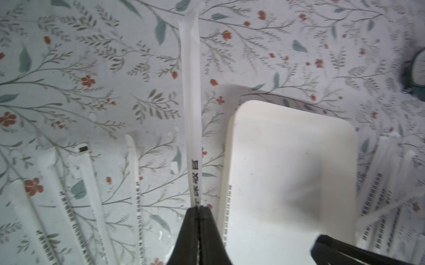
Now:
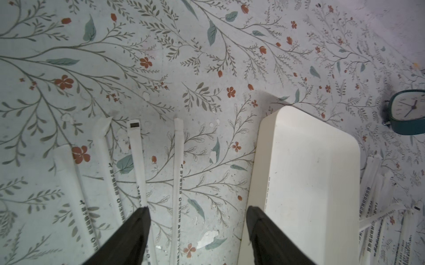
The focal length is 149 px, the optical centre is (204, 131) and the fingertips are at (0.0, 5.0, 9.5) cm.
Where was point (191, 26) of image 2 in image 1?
[135, 28]
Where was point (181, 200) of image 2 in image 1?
[140, 218]
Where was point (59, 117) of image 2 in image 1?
[8, 154]
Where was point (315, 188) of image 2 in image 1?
[304, 184]
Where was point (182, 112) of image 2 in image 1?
[135, 126]
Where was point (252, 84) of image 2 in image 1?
[216, 79]
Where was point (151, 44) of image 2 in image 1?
[92, 59]
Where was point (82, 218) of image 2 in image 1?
[40, 247]
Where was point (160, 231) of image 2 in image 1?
[123, 249]
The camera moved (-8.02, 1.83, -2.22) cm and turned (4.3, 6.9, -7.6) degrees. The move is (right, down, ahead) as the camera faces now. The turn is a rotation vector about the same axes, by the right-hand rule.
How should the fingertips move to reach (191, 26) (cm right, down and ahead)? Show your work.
In image 1: (135, 28)
Lens distortion: small
Without the rotation = (135, 28) rotated by (-4.3, -6.9, 7.6) degrees = (130, 29)
Disparity in x = 130 − 191 = -61 px
Pixels from centre = 130 − 204 = -74 px
Depth = (focal length × move right − pixels from centre × move ahead) / disparity = (149 × (-8.02) − (-74) × (-2.22)) / (-61) = (-1194.98 − 164.28) / (-61) = -1359.26 / (-61) = 22.3 cm
Right of the camera ≈ -1.8 cm
Down from the camera ≈ -14.7 cm
From the fingertips = (right, down, depth) − fingertips = (-1.8, -14.7, 22.3) − (0.0, 5.0, 9.5) = (-1.8, -19.7, 12.8) cm
If I closed now, would that point be between the fingertips? no
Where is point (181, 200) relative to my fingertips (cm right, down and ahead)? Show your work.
In image 1: (140, 218)
Lens distortion: small
Without the rotation = (140, 218) rotated by (-4.3, -6.9, 7.6) degrees = (100, 229)
Disparity in x = 100 − 181 = -81 px
Pixels from centre = 100 − 204 = -104 px
Depth = (focal length × move right − pixels from centre × move ahead) / disparity = (149 × (-8.02) − (-104) × (-2.22)) / (-81) = (-1194.98 − 230.88) / (-81) = -1425.86 / (-81) = 17.6 cm
Right of the camera ≈ -2.7 cm
Down from the camera ≈ 7.7 cm
From the fingertips = (right, down, depth) − fingertips = (-2.7, 7.7, 17.6) − (0.0, 5.0, 9.5) = (-2.7, 2.7, 8.1) cm
If I closed now, would that point be between the fingertips? no
